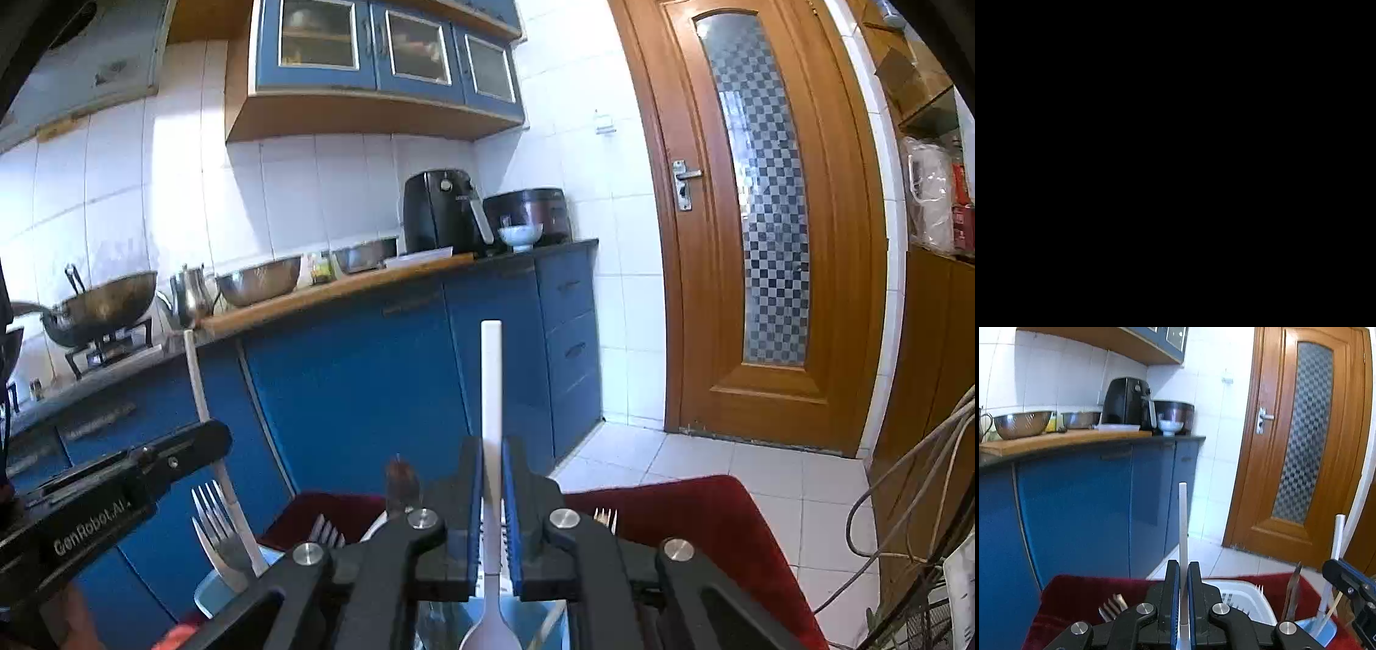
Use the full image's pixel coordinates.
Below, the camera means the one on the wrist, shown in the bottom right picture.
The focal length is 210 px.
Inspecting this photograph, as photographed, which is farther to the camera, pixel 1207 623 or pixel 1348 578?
pixel 1348 578

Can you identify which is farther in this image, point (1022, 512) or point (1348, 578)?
point (1022, 512)

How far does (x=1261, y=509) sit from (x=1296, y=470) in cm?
37.5

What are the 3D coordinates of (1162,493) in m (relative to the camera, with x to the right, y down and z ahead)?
(-0.077, 0.027, 1.134)

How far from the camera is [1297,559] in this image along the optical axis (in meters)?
1.365

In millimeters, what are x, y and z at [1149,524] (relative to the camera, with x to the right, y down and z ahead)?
(-146, 182, 1069)

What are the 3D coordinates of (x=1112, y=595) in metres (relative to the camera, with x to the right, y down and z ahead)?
(-0.123, 0.191, 0.341)

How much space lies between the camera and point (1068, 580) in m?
0.358

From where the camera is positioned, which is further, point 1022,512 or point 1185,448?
point 1185,448

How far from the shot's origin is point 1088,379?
1056mm

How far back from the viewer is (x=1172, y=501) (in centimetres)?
127.0

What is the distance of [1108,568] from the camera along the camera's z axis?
2.619ft

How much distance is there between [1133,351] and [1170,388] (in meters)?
0.434

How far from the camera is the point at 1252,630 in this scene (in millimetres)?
60

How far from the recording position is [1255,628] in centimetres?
6.4

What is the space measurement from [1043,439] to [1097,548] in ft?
1.436

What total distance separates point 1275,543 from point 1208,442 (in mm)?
884

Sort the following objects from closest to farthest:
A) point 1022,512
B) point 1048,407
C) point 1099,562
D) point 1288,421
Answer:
1. point 1022,512
2. point 1099,562
3. point 1048,407
4. point 1288,421

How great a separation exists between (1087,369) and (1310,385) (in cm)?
139.1

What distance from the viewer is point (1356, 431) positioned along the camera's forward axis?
100.8 centimetres

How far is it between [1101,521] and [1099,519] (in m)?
0.013

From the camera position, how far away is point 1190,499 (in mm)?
1602

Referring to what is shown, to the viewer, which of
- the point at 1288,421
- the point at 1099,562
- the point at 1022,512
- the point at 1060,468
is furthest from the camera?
the point at 1288,421
